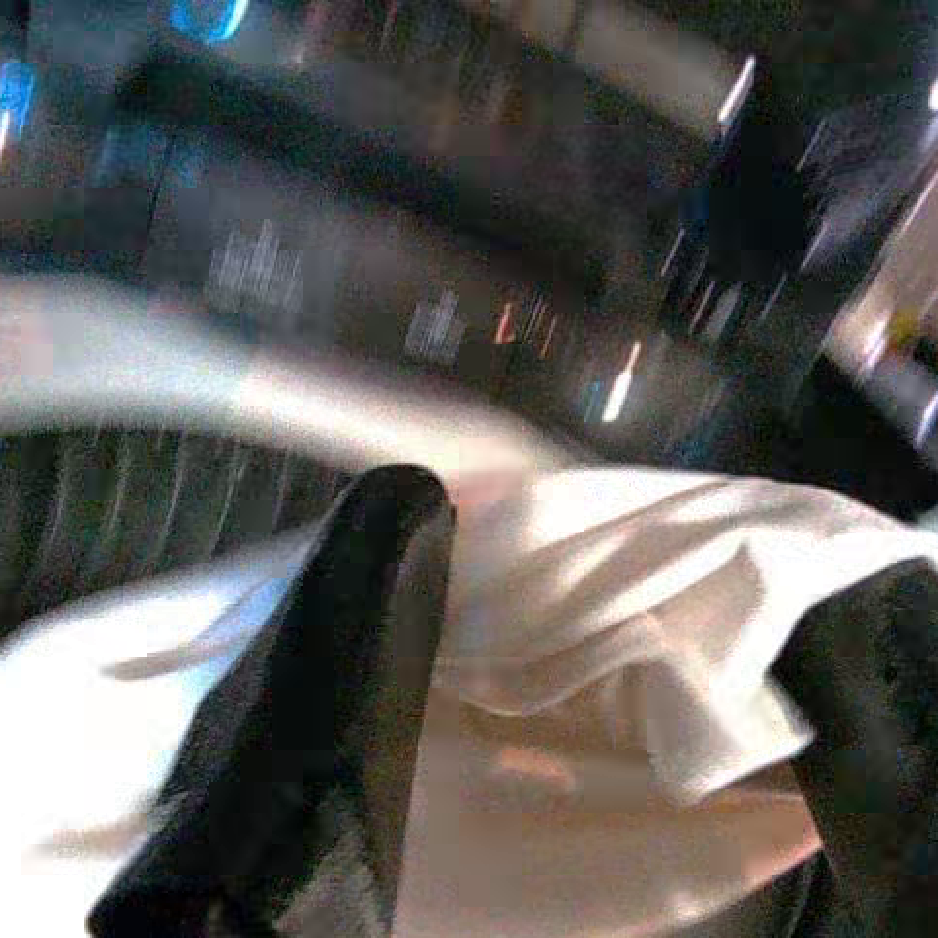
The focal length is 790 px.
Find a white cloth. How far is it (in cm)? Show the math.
Location: (645, 587)
Endpoints: (671, 796), (719, 477)
Apparent span = sqrt((719 - 671)^2 + (796 - 477)^2) = 323 px
Real span ≈ 3.5 cm
Depth = focal length * real span / apparent span = 790 * 3.5 / 323 = 8.6 cm
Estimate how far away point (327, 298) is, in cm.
36.7
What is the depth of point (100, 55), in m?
0.290
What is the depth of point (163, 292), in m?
0.353
